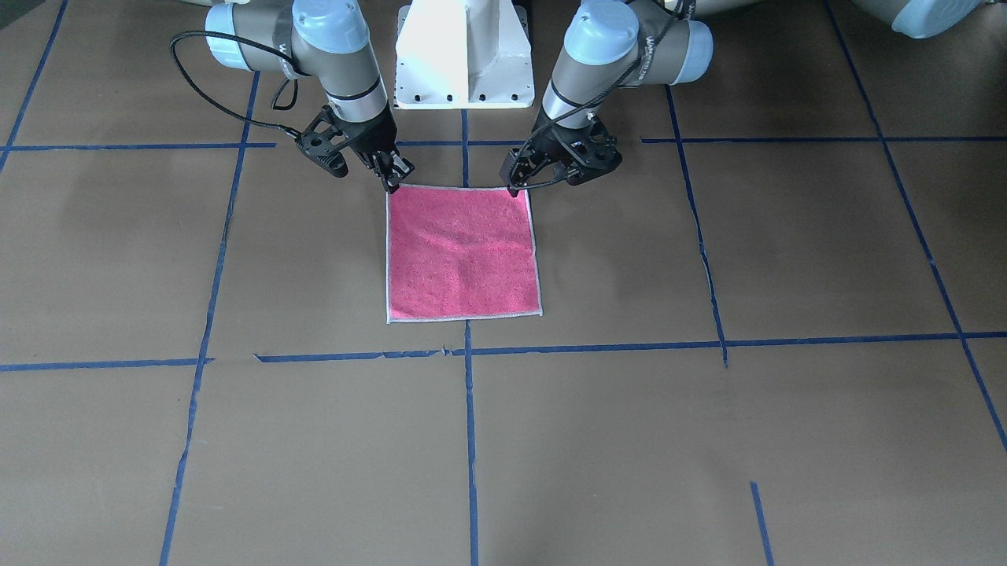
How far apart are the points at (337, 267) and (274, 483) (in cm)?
33.4
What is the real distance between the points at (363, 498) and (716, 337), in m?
0.58
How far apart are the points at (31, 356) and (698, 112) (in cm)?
119.3
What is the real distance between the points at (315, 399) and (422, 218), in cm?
33.7
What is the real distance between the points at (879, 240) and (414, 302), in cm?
81.6
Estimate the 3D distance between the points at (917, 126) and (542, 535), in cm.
105.6
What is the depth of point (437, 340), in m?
0.84
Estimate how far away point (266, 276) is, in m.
0.87
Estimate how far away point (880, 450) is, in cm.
80.4
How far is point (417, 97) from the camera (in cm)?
101.7
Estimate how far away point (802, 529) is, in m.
0.75
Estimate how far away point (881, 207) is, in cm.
97.5
